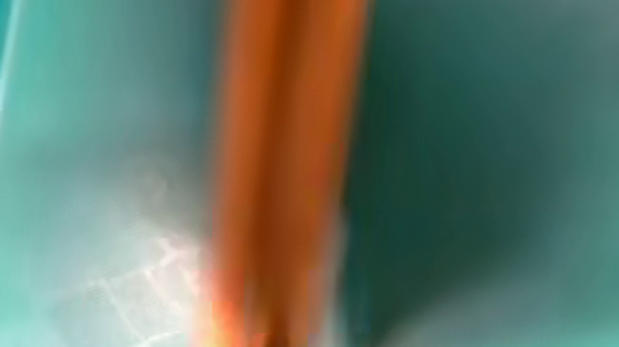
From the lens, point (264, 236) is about 95 mm away.
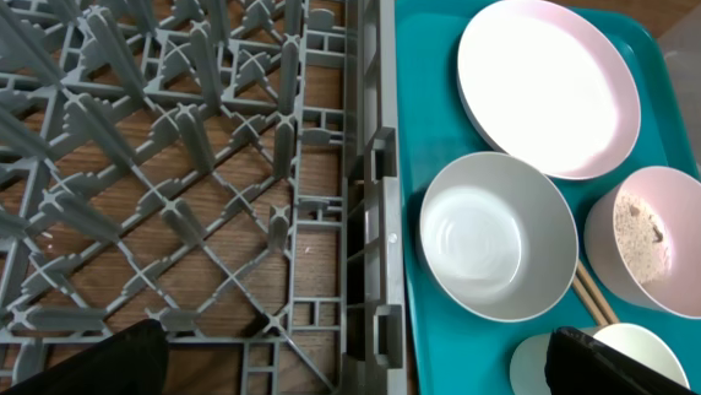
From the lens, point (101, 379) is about 72 mm away.
